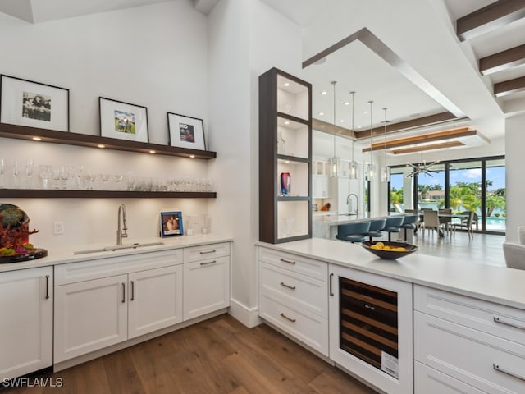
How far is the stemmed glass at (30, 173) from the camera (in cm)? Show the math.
Endpoints: (29, 159), (29, 188)
True size ~ 23.8 cm
Apparent size = 188 - 159 = 29 px
Focal length ~ 250 px
Distance from the camera = focal length * true size / apparent size = 250 * 23.8 / 29 = 205.2 cm
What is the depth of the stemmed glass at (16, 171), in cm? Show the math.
Endpoints: (15, 159), (16, 186)
True size ~ 21.9 cm
Apparent size = sqrt((16 - 15)**2 + (186 - 159)**2) = 27 px
Distance from the camera = focal length * true size / apparent size = 250 * 21.9 / 27 = 202.8 cm
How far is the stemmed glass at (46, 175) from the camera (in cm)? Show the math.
Endpoints: (46, 164), (43, 188)
True size ~ 20.5 cm
Apparent size = sqrt((46 - 43)**2 + (188 - 164)**2) = 24 px
Distance from the camera = focal length * true size / apparent size = 250 * 20.5 / 24 = 213.5 cm
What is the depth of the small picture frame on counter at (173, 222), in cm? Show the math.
Endpoints: (171, 211), (171, 236)
True size ~ 28.8 cm
Apparent size = 236 - 211 = 25 px
Distance from the camera = focal length * true size / apparent size = 250 * 28.8 / 25 = 288.0 cm
